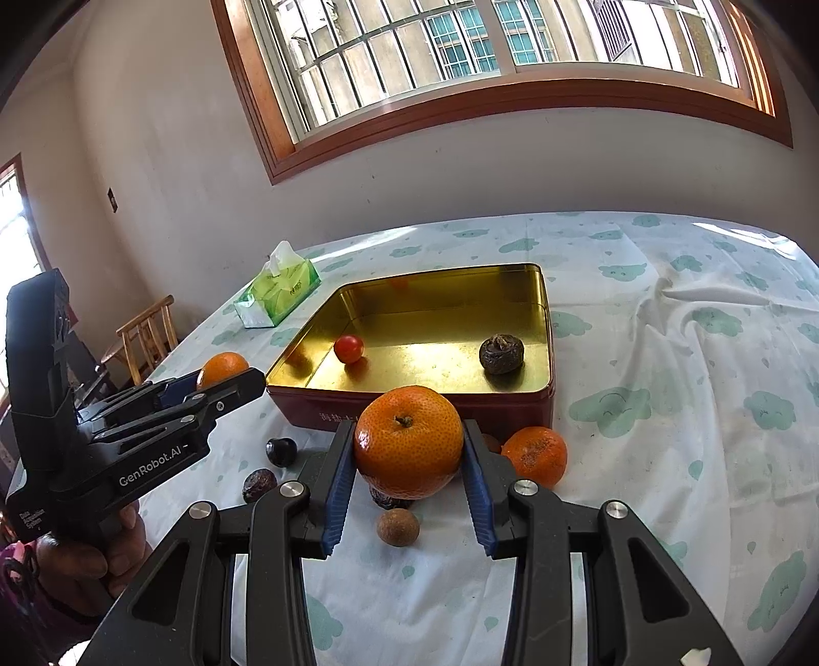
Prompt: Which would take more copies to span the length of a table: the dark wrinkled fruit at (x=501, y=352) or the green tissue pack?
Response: the dark wrinkled fruit

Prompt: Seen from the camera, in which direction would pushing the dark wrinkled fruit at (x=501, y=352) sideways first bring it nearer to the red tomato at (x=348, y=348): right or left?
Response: left

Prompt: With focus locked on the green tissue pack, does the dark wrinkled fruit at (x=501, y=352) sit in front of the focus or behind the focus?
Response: in front of the focus

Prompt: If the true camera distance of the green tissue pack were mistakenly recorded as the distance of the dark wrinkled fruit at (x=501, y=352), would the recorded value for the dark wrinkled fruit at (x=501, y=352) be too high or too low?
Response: too high

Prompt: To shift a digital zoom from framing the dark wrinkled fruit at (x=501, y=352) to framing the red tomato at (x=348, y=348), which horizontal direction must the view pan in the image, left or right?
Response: left

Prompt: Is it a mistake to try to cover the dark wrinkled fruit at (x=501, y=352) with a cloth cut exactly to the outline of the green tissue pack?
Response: no

